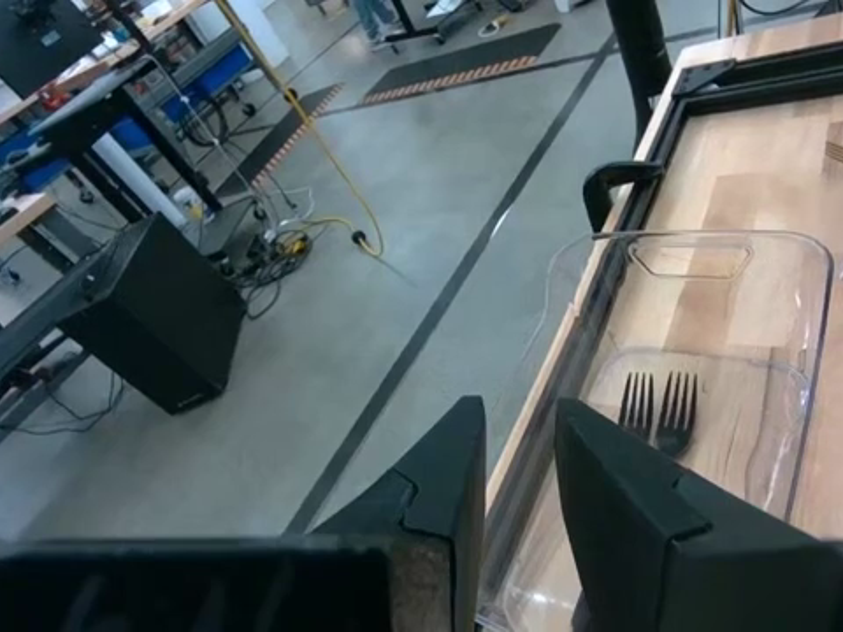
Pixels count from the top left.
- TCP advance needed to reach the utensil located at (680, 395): 25.3 centimeters
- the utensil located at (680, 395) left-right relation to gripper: right
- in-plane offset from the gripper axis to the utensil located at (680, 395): right: 13.4 centimeters and down: 12.6 centimeters
